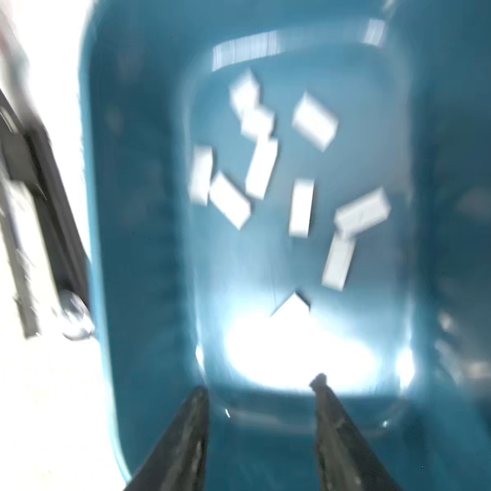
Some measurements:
What move in the plane normal to the approach direction makes the tool tip face the teal tray at pixel (138, 215) head-on (centimetres)?
left by 6.4 centimeters and up by 3.3 centimeters
After going 4 centimeters forward, am I still short of the teal tray at pixel (138, 215)?
yep
